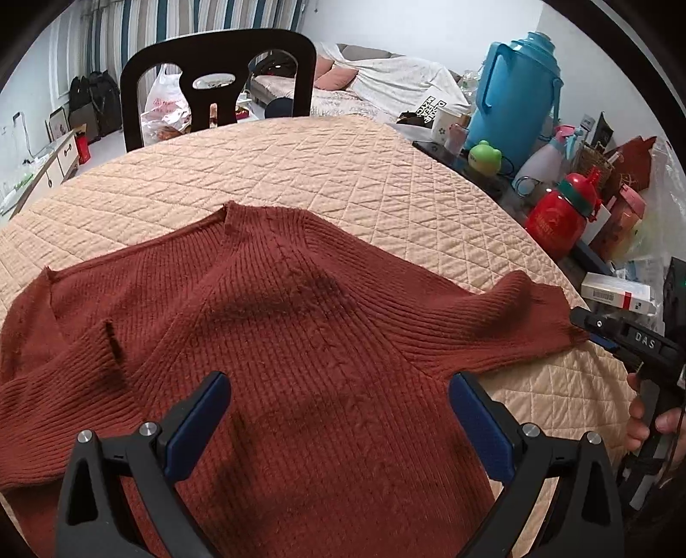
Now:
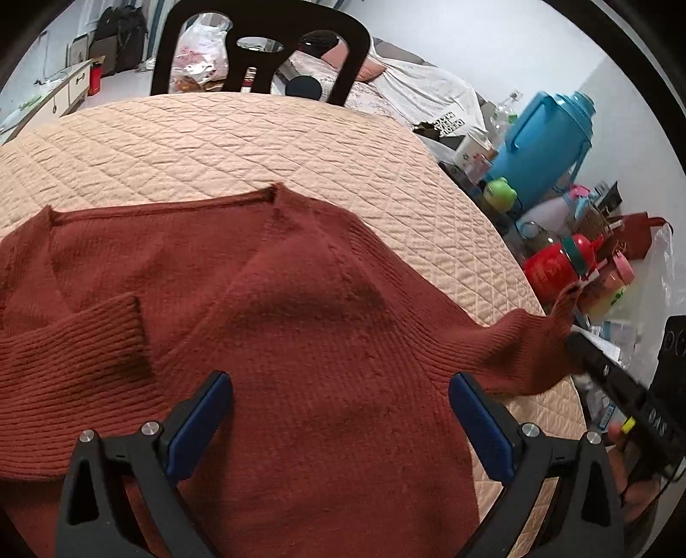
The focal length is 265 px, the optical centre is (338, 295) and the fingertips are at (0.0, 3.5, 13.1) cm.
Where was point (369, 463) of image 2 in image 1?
[338, 459]
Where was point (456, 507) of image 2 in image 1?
[459, 504]
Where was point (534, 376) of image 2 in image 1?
[545, 335]
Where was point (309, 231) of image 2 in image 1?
[259, 237]
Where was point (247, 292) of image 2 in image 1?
[201, 303]
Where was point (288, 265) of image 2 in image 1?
[238, 272]
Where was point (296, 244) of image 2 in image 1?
[247, 251]
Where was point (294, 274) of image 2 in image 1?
[242, 279]
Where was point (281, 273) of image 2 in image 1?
[230, 280]
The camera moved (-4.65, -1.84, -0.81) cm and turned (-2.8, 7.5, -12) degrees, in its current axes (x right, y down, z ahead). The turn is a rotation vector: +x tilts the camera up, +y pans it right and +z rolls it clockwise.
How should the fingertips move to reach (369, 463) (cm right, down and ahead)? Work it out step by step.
Same point in image 1: (338, 459)
Lens distortion: too large to triangulate
Depth ≈ 11.8 cm
Right of the camera ≈ 1.6 cm
Down from the camera ≈ 8.7 cm
Offset = (right, down, depth) - fingertips = (1.6, 8.7, 11.8) - (0.0, 3.5, 13.1) = (1.6, 5.2, -1.3) cm
Would the fingertips close on that exact spot? no
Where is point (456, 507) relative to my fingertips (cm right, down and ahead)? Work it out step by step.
Same point in image 1: (459, 504)
Lens distortion: too large to triangulate
Depth ≈ 11.8 cm
Right of the camera ≈ 7.7 cm
Down from the camera ≈ 13.8 cm
Offset = (right, down, depth) - fingertips = (7.7, 13.8, 11.8) - (0.0, 3.5, 13.1) = (7.7, 10.3, -1.3) cm
Would the fingertips close on that exact spot? no
